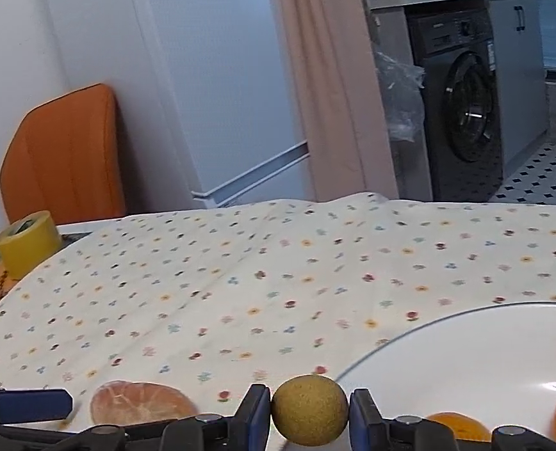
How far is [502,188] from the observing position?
1.987 meters

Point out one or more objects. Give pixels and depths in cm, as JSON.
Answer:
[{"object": "small round greenish-brown fruit", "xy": [309, 410], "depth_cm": 12.9}, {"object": "white plate", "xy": [524, 348], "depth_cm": 19.1}, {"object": "orange chair", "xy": [63, 162], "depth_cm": 113.0}]

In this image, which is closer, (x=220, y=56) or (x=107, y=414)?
(x=107, y=414)

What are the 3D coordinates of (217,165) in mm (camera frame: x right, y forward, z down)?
(-132, 1034, -132)

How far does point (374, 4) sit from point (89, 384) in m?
1.357

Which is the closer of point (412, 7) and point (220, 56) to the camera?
point (220, 56)

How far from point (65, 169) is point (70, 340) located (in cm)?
89.6

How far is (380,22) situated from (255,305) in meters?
1.291

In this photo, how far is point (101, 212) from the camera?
1.034 meters

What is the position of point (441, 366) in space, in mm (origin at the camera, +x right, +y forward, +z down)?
(73, 197, 62)

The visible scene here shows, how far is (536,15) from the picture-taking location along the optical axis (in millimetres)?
2028

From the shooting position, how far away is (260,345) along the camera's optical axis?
28.6 cm

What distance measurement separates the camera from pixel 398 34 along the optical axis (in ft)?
4.546

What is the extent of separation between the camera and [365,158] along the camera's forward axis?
1.242 metres

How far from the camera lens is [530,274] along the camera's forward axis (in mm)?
285

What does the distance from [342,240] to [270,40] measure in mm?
820

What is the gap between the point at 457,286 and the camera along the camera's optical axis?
0.959ft

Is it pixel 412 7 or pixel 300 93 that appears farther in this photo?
pixel 412 7
